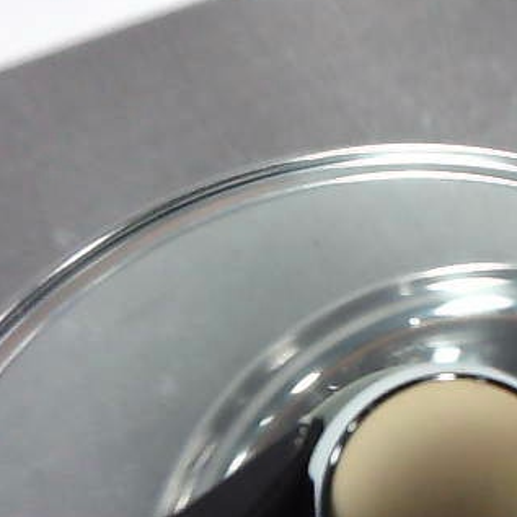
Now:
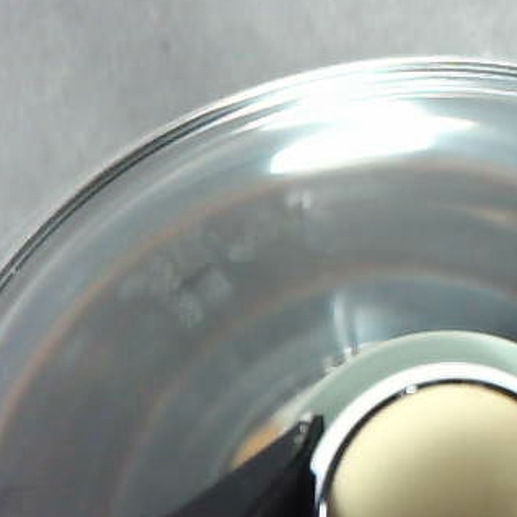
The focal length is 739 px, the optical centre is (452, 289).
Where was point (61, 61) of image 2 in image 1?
[241, 253]
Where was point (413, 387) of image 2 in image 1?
moved
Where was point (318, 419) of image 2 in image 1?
on the gripper
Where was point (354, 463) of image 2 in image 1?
moved
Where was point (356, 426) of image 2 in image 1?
moved
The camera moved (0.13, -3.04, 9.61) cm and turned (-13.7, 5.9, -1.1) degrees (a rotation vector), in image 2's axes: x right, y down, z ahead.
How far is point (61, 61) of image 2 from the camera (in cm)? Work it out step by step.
Match in image 1: (241, 253)
Lens distortion: small
With the camera's turn undone = (241, 253) rotated by (13.7, -5.9, 1.1) degrees = (147, 60)
Shift in x = 147 - 61 = 86 px
Pixels from centre = 147 - 452 = -305 px
Depth = (focal length * move right - pixels from centre * move ahead) / shift = (739 * 0.13 - (-305) * 9.61) / 86 = (96.07 - (-2931.05)) / 86 = 3027.12 / 86 = 35.2 cm
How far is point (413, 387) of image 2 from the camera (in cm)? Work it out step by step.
Match in image 1: it moved, so can't triangulate
Depth: about 11.1 cm
